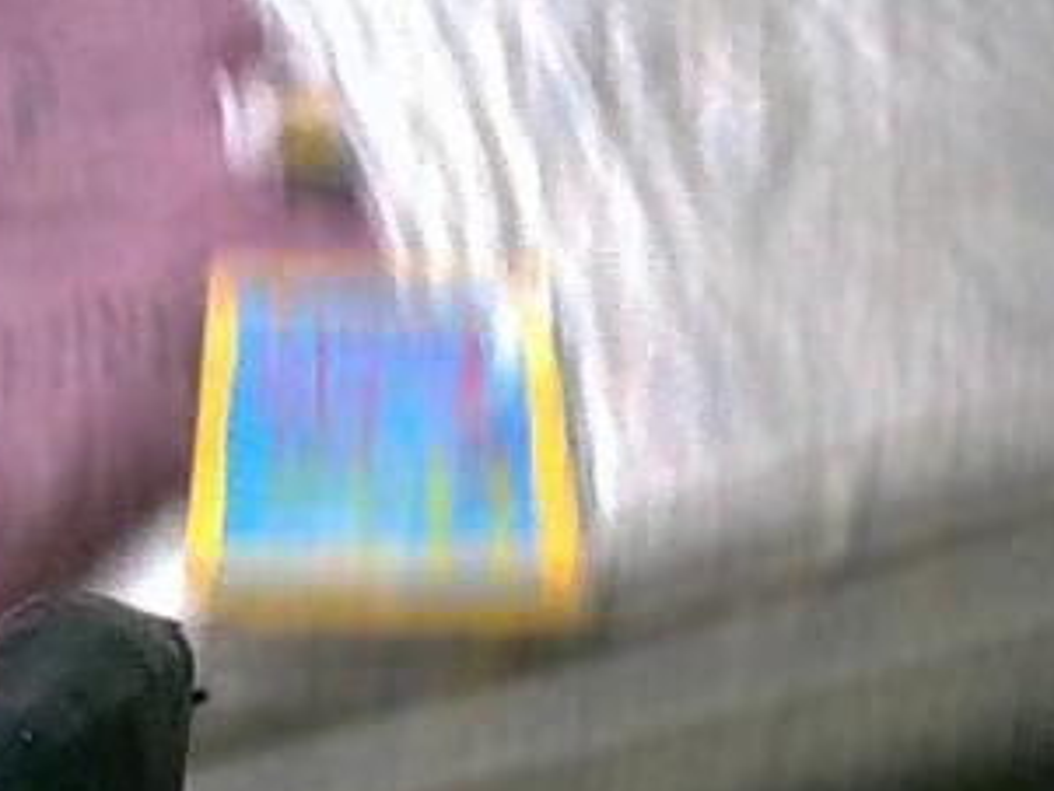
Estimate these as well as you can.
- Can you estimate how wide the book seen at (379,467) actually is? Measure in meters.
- 0.160 m.
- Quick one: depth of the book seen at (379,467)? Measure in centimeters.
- 60.1 cm.
